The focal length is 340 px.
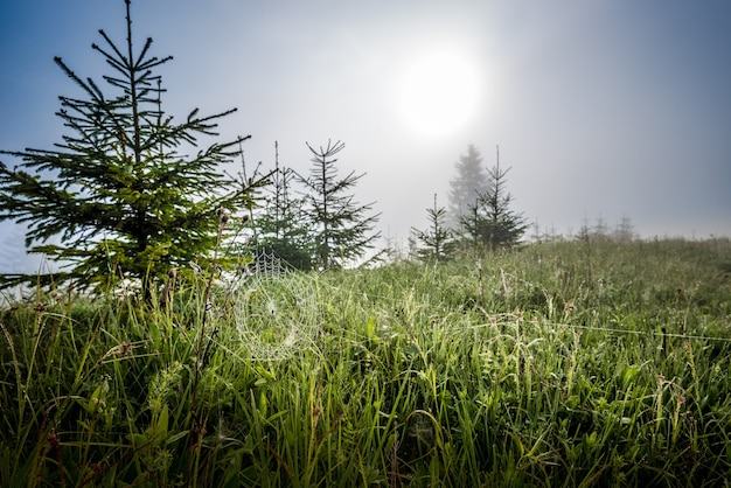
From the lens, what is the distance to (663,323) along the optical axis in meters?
4.20

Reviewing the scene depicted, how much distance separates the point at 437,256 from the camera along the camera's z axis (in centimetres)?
1043

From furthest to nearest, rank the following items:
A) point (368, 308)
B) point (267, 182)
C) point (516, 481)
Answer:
point (267, 182) > point (368, 308) > point (516, 481)

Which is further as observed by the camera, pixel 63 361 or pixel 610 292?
pixel 610 292

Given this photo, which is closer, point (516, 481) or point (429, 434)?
point (516, 481)

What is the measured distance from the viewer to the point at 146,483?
144cm

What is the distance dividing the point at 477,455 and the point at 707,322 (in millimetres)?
4624

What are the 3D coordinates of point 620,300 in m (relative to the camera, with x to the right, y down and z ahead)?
(4.41, 0.98, 5.83)

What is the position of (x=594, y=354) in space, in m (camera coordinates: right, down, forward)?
(1.98, 0.95, 2.91)

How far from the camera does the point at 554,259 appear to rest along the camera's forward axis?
7.72 metres

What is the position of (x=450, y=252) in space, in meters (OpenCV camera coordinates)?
(2.70, 0.28, 10.75)

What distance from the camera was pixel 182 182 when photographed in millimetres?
4219

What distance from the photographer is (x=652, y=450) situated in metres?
2.04

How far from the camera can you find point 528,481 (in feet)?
6.09

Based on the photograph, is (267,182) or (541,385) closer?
(541,385)

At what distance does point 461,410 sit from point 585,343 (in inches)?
74.4

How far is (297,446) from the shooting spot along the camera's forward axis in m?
1.74

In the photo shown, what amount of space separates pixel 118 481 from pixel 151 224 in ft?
11.1

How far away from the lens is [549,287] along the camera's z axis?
558 centimetres

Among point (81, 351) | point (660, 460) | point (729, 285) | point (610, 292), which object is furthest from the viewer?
point (729, 285)

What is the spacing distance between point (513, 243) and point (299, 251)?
30.1ft

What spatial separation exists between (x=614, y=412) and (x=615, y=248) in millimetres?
15420

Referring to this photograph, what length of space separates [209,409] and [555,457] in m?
1.93
